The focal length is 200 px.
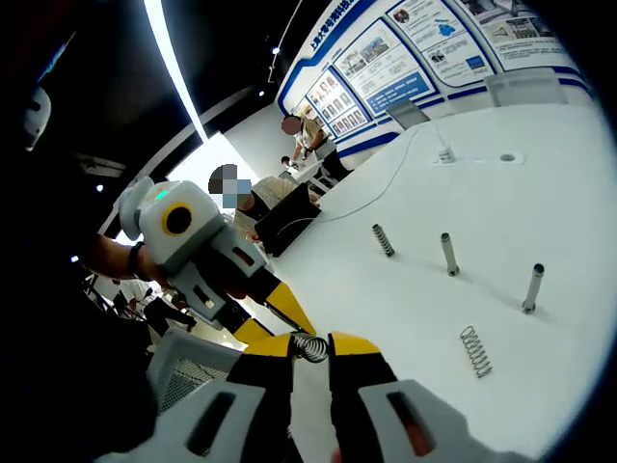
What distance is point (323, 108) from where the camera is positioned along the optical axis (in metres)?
3.115

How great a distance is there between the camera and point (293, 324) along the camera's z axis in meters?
0.146

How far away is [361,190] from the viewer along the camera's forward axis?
24.77 inches

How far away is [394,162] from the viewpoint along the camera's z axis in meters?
0.648

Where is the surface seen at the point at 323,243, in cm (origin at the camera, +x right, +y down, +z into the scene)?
(2.7, 1.1, 49.9)

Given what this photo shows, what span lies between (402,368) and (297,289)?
27.3cm

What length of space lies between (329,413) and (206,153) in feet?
16.303

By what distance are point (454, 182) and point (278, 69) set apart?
14.157 feet

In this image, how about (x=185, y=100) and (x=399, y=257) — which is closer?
(x=399, y=257)

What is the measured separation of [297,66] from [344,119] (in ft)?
4.405

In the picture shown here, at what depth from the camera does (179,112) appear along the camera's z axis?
2467 mm

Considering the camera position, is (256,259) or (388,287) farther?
(388,287)

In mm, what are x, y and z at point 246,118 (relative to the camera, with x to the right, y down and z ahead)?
(-1625, -2974, 4177)

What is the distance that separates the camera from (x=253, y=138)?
14.188 feet

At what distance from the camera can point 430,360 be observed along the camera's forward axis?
145 millimetres

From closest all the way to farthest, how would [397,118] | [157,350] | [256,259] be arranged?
[256,259] < [157,350] < [397,118]

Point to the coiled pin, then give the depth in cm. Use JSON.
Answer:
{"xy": [383, 240], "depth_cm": 29.6}

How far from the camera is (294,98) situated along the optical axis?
3507 millimetres

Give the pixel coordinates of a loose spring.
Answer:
(472, 349)
